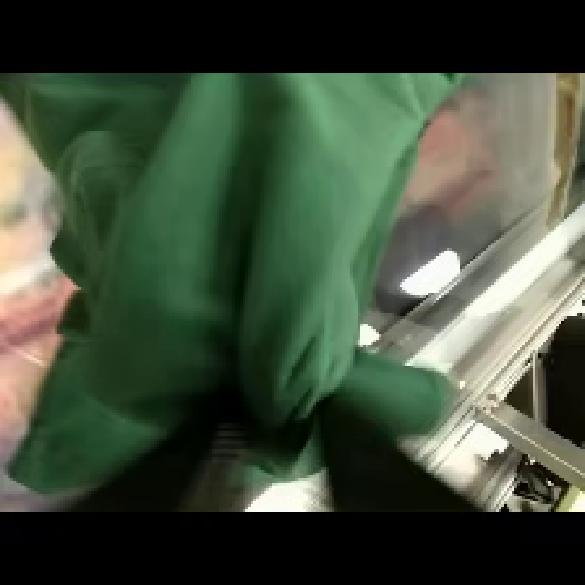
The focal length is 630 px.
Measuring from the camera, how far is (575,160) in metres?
0.738

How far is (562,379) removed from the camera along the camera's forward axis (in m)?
0.690

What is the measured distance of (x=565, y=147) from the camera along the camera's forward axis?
2.339 feet

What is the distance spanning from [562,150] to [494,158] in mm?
158

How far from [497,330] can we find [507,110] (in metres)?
0.219

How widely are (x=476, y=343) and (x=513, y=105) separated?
235 millimetres

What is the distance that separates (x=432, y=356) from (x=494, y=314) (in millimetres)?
119

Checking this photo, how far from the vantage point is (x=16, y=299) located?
0.298 m

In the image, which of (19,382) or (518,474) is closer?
(19,382)

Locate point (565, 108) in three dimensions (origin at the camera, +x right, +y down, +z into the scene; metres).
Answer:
(0.323, -0.215, 0.693)

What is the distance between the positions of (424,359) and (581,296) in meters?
0.318

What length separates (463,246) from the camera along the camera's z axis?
1.939 ft

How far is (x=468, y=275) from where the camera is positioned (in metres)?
0.610

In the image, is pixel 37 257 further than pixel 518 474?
No

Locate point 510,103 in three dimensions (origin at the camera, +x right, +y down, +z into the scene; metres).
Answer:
(0.231, -0.194, 0.608)

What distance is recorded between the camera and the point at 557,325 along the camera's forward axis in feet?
2.313

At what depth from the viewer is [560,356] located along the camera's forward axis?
688 mm

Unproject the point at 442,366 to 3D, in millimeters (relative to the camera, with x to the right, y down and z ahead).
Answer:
(155, 59, 571)

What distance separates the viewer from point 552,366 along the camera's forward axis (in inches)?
27.37

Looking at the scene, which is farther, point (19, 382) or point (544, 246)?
point (544, 246)

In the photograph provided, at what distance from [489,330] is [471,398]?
7.4 cm
